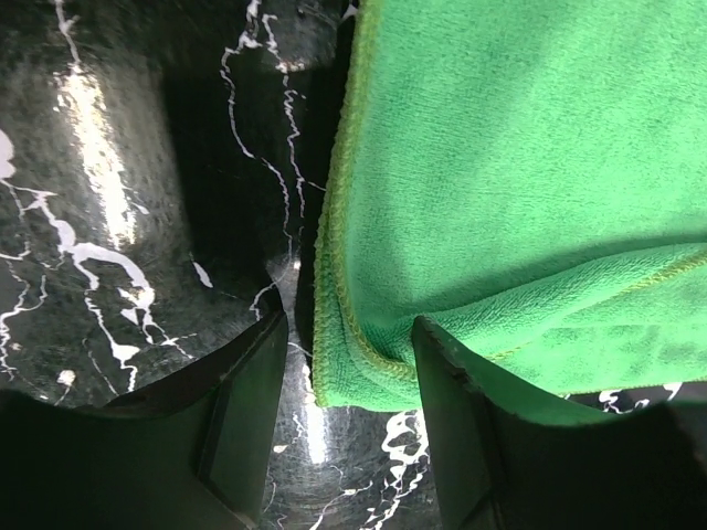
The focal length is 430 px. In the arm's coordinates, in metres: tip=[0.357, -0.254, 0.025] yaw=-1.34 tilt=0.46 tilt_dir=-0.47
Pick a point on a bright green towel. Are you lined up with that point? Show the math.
Bright green towel: pixel (516, 199)
Spot straight below the gripper: (349, 324)
Gap right in the picture ≈ 0.058 m
Gap up in the picture ≈ 0.041 m
Picture right, in the arm's axes = (cos(yaw), sin(yaw)) = (cos(-1.34), sin(-1.34)) = (0.229, -0.973)
Picture up, in the arm's axes = (-sin(yaw), cos(yaw)) = (0.973, 0.229)
Move = gap right × picture right + gap up × picture up = 0.058 × (0.229, -0.973) + 0.041 × (0.973, 0.229) = (0.053, -0.047) m
Goal = tip + move = (0.357, -0.254) + (0.053, -0.047) = (0.410, -0.301) m
Distance to move = √(0.053² + (-0.047)²) = 0.071 m
Lined up (within 0.02 m)? 0.071 ≥ 0.02, so no
